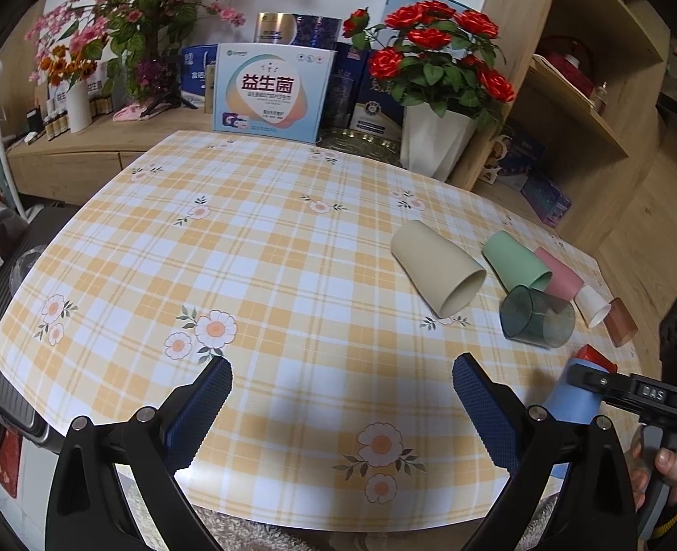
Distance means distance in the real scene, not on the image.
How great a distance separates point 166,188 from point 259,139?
243 mm

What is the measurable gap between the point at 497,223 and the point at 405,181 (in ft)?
0.699

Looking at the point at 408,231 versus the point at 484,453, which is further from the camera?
the point at 408,231

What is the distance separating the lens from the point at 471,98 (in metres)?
0.374

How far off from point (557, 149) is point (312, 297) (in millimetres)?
989

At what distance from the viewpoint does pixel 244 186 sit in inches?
15.03

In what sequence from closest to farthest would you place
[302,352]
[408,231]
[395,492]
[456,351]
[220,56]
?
[395,492]
[302,352]
[456,351]
[408,231]
[220,56]

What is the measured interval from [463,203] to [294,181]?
13.40 inches

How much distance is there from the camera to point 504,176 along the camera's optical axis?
763 mm

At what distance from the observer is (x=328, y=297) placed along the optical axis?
27.9cm

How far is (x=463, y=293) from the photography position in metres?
0.302

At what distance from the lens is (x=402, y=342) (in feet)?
0.858

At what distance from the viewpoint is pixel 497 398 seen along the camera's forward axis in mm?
73

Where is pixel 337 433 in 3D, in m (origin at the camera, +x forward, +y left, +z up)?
(0.191, 0.001, -0.124)

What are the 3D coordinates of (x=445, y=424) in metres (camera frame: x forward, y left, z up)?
(0.209, -0.097, -0.135)

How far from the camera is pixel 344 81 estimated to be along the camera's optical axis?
0.589m

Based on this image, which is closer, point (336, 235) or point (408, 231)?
point (408, 231)
